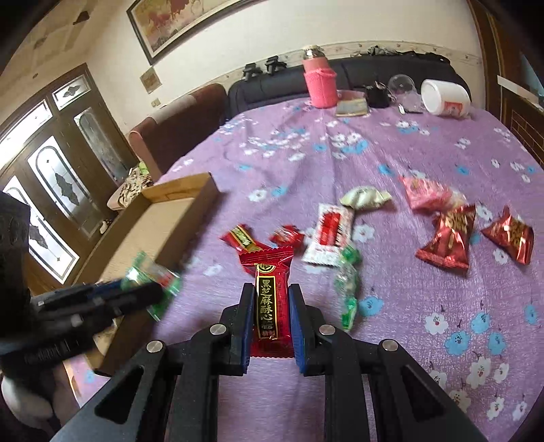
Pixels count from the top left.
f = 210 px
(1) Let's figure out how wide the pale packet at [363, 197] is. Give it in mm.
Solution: 26
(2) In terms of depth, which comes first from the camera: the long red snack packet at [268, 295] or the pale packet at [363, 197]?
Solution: long red snack packet
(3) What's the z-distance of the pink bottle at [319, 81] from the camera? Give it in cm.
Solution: 42.0
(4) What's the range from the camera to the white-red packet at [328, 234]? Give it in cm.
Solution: 18.8
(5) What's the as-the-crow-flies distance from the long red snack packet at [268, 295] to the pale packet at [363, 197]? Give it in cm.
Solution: 14.7
